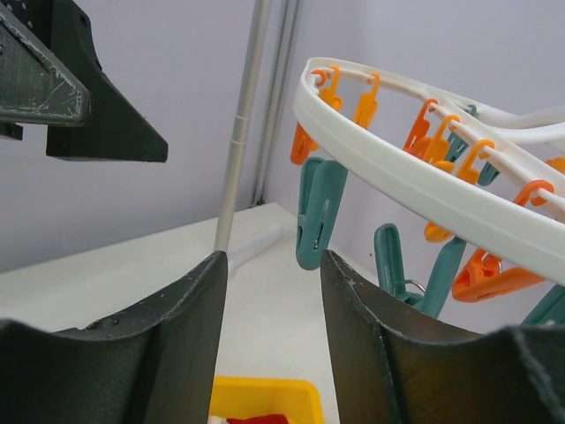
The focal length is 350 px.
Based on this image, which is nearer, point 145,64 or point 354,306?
point 354,306

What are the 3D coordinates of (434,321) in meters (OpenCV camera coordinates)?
(0.035, 0.024, 0.078)

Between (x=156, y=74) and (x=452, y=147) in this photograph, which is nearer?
(x=452, y=147)

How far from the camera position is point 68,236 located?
636 millimetres

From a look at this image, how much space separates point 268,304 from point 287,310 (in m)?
0.03

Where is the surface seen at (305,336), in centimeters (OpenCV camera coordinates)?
(3.7, 19.0, 54.1)

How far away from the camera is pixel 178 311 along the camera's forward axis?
0.08 metres

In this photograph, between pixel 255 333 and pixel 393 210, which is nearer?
pixel 255 333

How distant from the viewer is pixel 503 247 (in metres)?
0.10

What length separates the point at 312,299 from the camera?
0.61 metres

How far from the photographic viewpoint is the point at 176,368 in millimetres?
73

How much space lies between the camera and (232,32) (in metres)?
0.65

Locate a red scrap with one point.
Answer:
(256, 421)

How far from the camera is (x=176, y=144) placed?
688 mm

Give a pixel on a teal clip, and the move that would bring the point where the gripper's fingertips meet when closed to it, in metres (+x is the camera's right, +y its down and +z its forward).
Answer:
(314, 215), offset (0.019, -0.020, 0.019)

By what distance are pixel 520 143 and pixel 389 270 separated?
0.16 metres

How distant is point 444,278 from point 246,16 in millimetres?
666

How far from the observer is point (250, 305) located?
572 mm

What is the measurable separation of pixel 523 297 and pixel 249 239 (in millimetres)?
468
